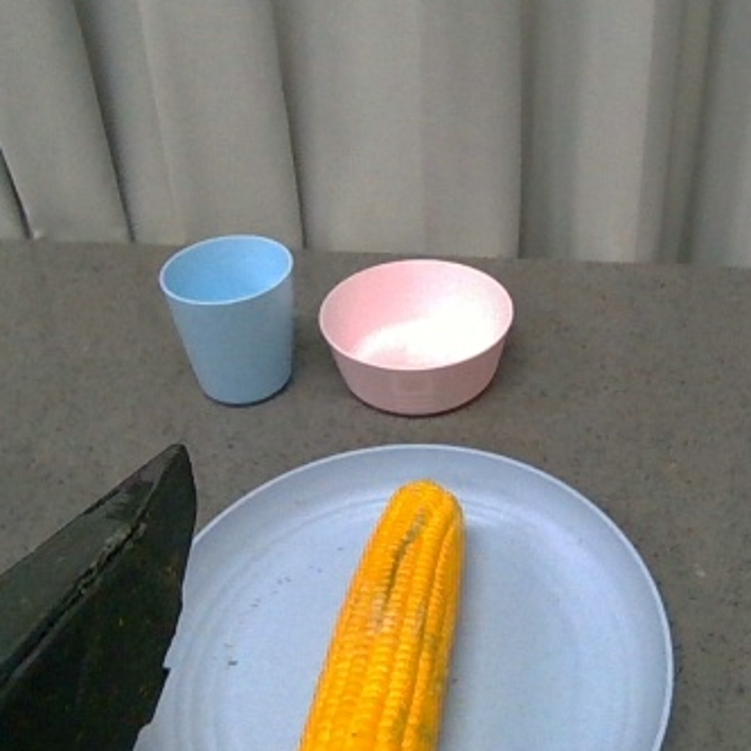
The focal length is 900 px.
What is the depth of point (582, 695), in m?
0.376
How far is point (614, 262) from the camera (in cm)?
71.7
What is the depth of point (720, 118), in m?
0.681
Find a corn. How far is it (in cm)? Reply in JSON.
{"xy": [368, 740], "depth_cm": 31.2}
